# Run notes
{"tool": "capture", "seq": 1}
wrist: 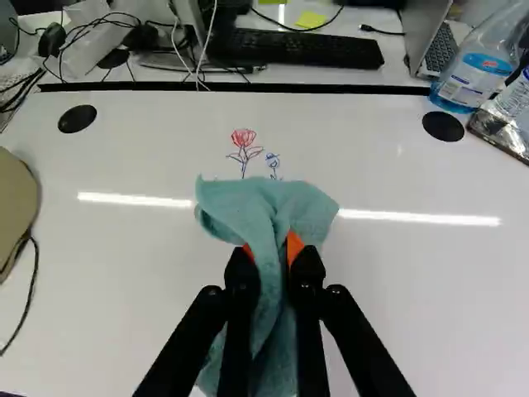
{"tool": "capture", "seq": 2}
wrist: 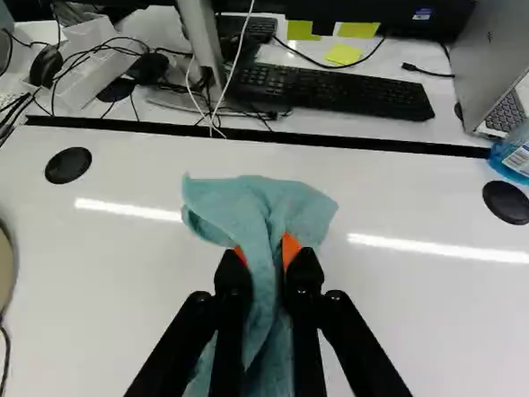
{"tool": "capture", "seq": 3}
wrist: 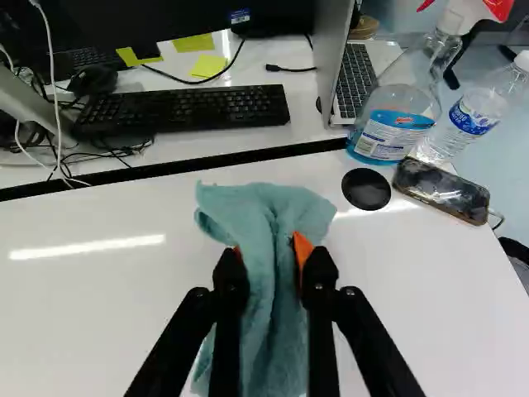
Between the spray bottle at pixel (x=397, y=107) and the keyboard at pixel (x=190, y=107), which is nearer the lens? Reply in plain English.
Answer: In the depth comparison of the keyboard at pixel (x=190, y=107) and the spray bottle at pixel (x=397, y=107), the closer one is the spray bottle.
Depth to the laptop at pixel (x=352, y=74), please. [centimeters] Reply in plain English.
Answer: The distance between the lens and the laptop at pixel (x=352, y=74) is 47.1 cm.
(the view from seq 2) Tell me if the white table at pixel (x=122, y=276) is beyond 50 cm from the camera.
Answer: nope
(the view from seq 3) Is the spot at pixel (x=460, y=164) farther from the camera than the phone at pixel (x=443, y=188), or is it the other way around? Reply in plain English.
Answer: Checking the spot at pixel (x=460, y=164) against the phone at pixel (x=443, y=188), the farther from the camera turns out to be the spot at pixel (x=460, y=164).
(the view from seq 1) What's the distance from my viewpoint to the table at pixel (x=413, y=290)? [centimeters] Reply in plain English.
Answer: Measured from the camera, the table at pixel (x=413, y=290) is 29.8 cm away.
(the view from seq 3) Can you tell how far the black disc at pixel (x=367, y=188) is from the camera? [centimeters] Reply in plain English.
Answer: The camera depth at the black disc at pixel (x=367, y=188) is 36.9 cm.
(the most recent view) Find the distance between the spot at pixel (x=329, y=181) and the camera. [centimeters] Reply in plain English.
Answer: The camera's distance to the spot at pixel (x=329, y=181) comes out to 37.8 cm.
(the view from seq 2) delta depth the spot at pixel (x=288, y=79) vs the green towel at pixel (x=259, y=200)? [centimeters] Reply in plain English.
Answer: Relative to the camera, the spot at pixel (x=288, y=79) is deeper than the green towel at pixel (x=259, y=200) by 32.6 cm.
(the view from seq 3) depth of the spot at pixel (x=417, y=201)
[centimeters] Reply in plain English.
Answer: The spot at pixel (x=417, y=201) is at a depth of 35.8 cm.
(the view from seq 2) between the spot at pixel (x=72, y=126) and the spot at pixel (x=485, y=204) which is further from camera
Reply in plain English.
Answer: From the camera's viewpoint, the farther of the spot at pixel (x=72, y=126) and the spot at pixel (x=485, y=204) is the spot at pixel (x=72, y=126).
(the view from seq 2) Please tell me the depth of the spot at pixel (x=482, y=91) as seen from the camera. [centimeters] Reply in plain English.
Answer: The depth of the spot at pixel (x=482, y=91) is 41.1 cm.
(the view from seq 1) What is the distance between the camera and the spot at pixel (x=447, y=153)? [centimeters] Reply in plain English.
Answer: The camera sees the spot at pixel (x=447, y=153) at a depth of 40.2 cm.
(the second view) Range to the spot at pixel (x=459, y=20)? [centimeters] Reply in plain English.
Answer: The range from the camera to the spot at pixel (x=459, y=20) is 55.2 cm.
